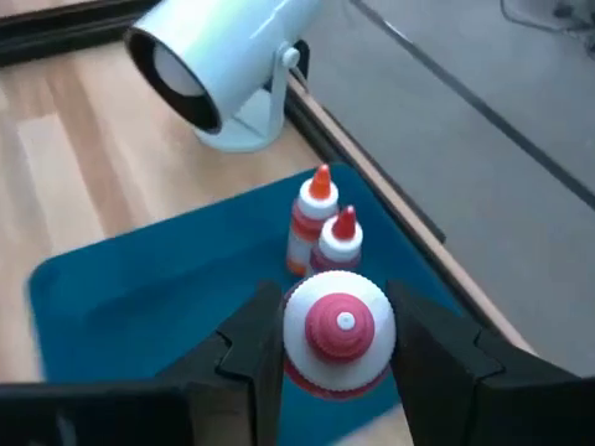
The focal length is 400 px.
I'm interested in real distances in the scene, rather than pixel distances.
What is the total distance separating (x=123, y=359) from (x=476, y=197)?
1.498 meters

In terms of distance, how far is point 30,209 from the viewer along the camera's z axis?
366 mm

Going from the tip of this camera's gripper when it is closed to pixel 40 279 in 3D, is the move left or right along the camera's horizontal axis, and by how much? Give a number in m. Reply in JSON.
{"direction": "left", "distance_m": 0.182}

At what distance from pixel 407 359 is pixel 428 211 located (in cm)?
147.0

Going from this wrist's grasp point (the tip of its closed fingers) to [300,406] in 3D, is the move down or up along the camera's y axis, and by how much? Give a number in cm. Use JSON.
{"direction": "down", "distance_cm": 11.7}

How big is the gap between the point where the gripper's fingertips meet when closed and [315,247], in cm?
17.2

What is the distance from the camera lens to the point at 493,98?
1.908m

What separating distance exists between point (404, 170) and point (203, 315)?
54.71 inches

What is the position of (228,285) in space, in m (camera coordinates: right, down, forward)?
(-0.059, 0.054, 0.342)

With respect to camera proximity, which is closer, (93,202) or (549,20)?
(93,202)

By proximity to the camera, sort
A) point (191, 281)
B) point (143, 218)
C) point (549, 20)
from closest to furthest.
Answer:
point (191, 281) < point (143, 218) < point (549, 20)

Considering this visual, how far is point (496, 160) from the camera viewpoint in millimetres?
1664

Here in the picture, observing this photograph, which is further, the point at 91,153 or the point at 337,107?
the point at 337,107

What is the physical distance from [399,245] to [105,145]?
31.7 centimetres

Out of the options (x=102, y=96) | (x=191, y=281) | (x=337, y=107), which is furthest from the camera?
(x=337, y=107)

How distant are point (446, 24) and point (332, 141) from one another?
2262 millimetres

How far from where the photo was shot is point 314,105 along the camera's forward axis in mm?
462

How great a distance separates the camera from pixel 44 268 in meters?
0.265

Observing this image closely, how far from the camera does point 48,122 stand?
1.408ft

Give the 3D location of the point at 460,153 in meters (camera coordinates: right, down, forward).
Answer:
(0.680, -0.292, 1.671)

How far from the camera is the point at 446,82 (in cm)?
194.7

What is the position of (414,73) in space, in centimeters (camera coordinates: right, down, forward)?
(57.5, -73.4, 196.4)

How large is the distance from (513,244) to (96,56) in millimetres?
1406

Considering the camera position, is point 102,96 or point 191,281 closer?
point 191,281

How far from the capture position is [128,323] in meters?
0.316

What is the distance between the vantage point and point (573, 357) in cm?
119.5

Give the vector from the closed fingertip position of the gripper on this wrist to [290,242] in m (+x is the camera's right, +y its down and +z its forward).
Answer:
(-0.015, -0.003, 0.218)
